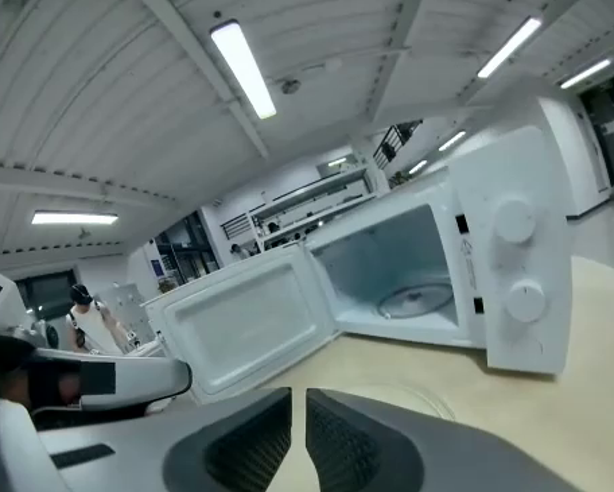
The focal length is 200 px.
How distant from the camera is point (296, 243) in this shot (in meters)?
0.472

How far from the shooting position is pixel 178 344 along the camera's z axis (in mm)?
315

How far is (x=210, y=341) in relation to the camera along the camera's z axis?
348mm

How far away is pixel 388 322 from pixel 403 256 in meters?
0.286

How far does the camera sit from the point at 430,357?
26.8 centimetres

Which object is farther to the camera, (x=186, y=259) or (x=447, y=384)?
(x=186, y=259)

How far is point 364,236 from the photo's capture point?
60.6 cm

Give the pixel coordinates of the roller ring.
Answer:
(420, 297)

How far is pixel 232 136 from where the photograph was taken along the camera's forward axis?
2741mm

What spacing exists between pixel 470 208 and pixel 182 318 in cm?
46.6

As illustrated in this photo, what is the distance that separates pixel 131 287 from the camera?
3134 millimetres

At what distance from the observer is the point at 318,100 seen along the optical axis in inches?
107.74

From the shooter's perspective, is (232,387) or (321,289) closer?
(232,387)

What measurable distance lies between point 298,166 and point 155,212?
306.9cm

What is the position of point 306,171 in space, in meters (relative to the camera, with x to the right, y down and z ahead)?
(-0.010, -1.662, 4.564)

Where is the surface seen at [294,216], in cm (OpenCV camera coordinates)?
(-20.9, -49.0, 338.5)

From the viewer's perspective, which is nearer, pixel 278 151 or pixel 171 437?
pixel 171 437

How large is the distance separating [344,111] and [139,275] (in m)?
5.102
